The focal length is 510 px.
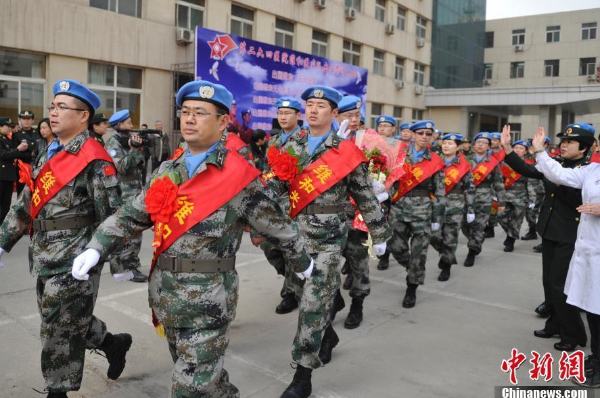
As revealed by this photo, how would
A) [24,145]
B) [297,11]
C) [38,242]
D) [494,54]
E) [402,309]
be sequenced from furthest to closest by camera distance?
[494,54]
[297,11]
[24,145]
[402,309]
[38,242]

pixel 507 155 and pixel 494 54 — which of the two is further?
pixel 494 54

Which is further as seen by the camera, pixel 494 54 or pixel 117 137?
pixel 494 54

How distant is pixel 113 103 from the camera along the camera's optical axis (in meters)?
14.3

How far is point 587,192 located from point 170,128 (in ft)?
44.1

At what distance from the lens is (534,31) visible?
3848 centimetres

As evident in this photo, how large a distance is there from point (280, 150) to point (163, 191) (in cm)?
168

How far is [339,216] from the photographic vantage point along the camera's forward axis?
3884 millimetres

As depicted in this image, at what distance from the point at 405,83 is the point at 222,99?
1059 inches

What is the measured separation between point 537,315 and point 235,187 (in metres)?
4.22

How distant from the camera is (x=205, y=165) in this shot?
2.63 m

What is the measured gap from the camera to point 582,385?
3.83 meters

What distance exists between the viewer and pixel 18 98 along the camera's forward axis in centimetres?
1259

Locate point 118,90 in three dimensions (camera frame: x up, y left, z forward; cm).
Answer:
(303, 505, 1436)

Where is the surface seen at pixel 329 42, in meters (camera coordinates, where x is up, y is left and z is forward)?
(6.70, -1.27, 21.97)

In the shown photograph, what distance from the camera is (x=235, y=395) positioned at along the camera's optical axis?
2786 millimetres

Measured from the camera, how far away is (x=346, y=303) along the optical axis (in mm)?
5680

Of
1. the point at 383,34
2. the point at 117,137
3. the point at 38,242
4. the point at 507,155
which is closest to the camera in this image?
the point at 38,242

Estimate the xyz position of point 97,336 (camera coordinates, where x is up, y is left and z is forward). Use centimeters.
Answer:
(-93, 137, 348)

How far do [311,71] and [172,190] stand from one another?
53.0 feet

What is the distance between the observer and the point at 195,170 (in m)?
2.67

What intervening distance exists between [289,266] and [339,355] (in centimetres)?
98
